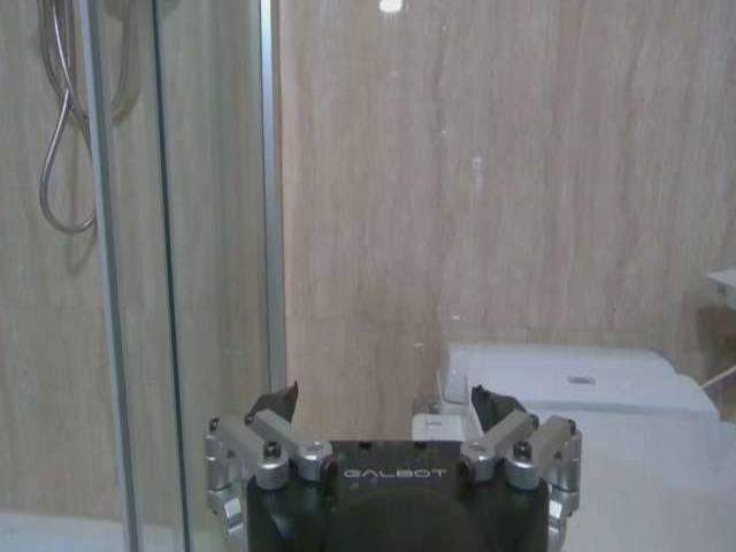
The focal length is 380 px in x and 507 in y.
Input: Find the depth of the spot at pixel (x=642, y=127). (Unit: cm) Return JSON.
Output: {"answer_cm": 78.6}
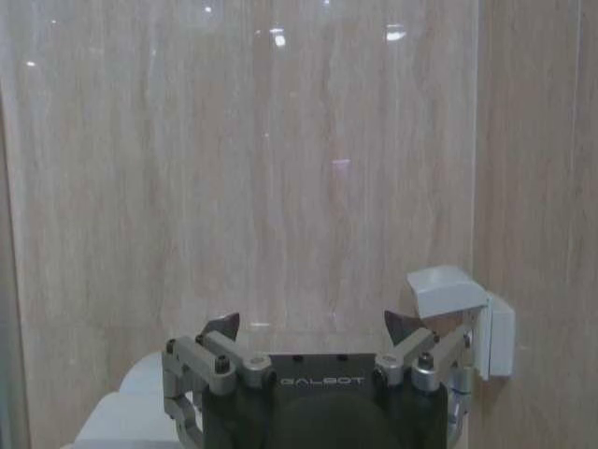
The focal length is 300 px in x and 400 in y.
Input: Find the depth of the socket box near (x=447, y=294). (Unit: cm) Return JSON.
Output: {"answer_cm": 50.3}
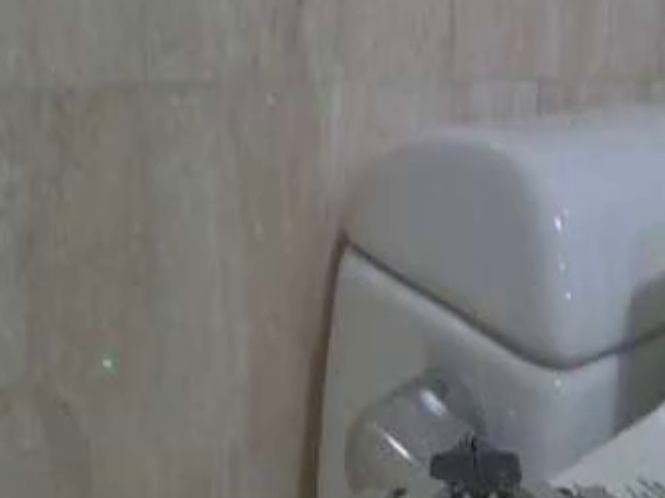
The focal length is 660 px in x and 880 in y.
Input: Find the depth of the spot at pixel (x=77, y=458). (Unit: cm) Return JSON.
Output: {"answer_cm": 33.2}
